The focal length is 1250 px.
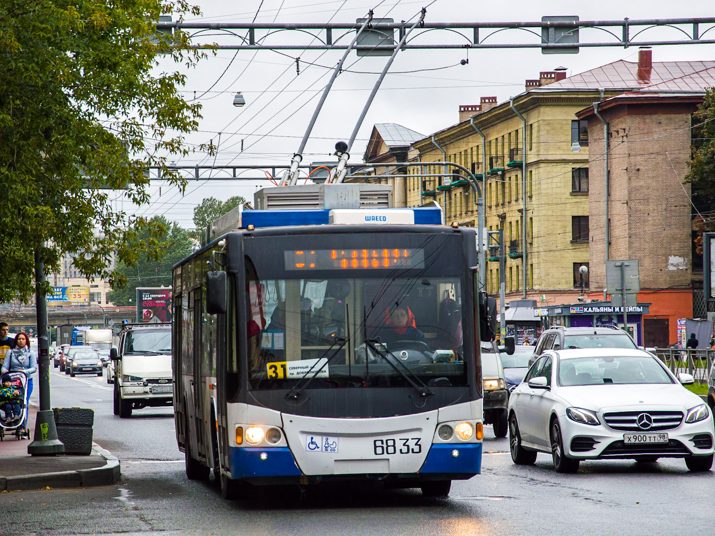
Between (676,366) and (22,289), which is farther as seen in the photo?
(676,366)

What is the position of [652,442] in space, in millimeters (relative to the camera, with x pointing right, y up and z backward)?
(3353, -1982, -14185)

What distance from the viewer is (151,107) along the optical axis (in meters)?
15.9

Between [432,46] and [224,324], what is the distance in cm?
1038

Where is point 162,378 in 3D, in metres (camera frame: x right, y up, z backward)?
(-4.72, -2.68, -30.21)

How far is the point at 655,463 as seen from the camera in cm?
1610

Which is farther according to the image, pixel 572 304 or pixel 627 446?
pixel 572 304

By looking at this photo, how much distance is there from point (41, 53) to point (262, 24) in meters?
7.45

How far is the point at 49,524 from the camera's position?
34.4 ft

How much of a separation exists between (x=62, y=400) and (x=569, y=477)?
27.0m

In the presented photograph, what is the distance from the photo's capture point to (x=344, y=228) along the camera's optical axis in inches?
456

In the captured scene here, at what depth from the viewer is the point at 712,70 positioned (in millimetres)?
76759

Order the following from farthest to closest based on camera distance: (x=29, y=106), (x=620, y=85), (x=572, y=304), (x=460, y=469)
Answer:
(x=620, y=85), (x=572, y=304), (x=29, y=106), (x=460, y=469)

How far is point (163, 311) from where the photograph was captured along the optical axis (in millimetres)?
73682

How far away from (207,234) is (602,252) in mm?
57955

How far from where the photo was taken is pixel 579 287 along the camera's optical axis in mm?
74582

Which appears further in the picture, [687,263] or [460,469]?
[687,263]

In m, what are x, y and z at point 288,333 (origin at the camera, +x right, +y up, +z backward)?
(-0.61, -0.58, -11.09)

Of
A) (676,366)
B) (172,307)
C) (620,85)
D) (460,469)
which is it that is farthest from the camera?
(620,85)

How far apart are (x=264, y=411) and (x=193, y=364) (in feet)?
10.4

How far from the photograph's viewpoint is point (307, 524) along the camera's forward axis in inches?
406

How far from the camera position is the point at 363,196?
43.5 feet

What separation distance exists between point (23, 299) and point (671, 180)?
54158 millimetres
